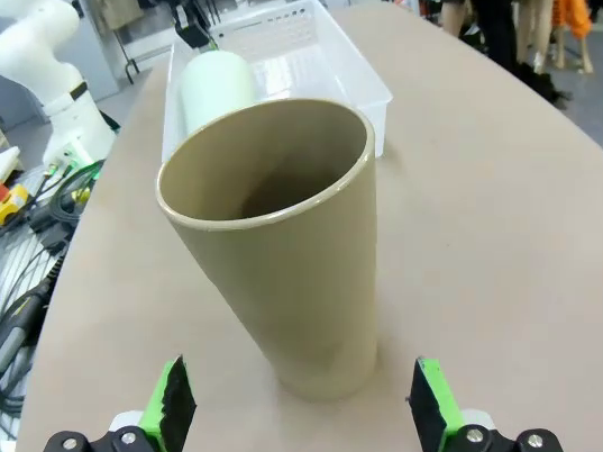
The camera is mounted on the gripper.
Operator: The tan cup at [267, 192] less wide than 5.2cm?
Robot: No.
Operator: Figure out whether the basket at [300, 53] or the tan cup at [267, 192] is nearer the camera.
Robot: Closer: the tan cup
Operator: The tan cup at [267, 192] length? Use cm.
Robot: 12cm, roughly.
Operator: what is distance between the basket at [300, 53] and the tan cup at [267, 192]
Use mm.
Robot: About 429mm.
